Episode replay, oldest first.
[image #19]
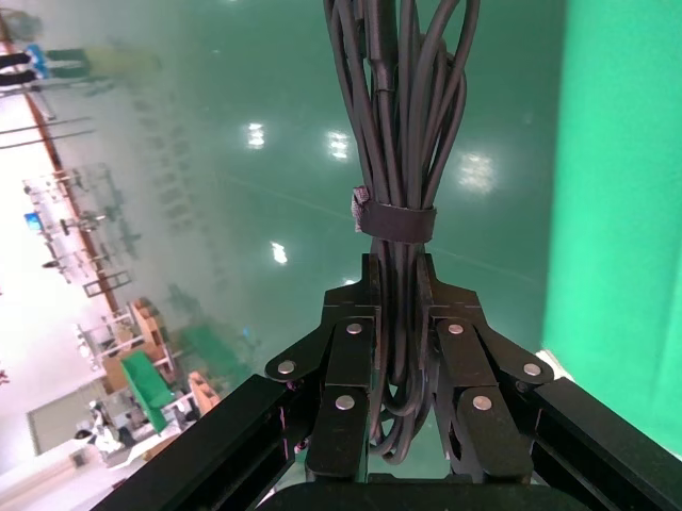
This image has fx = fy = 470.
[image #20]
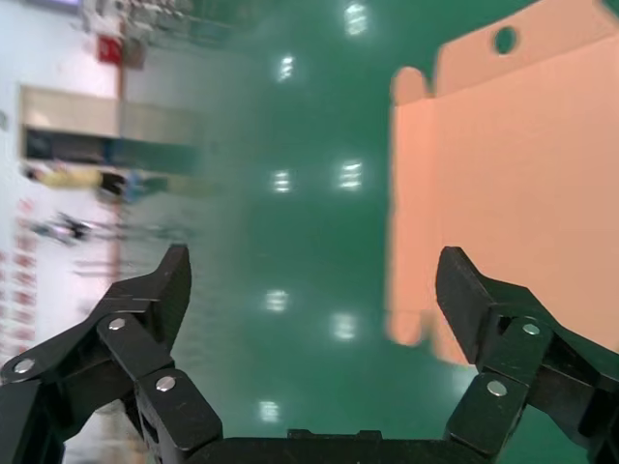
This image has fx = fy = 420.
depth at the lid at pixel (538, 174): 36.1 cm.
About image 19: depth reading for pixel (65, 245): 455.0 cm.
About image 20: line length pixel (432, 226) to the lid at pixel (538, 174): 11.2 cm.
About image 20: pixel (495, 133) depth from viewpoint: 39.0 cm.
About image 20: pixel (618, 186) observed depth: 31.7 cm.
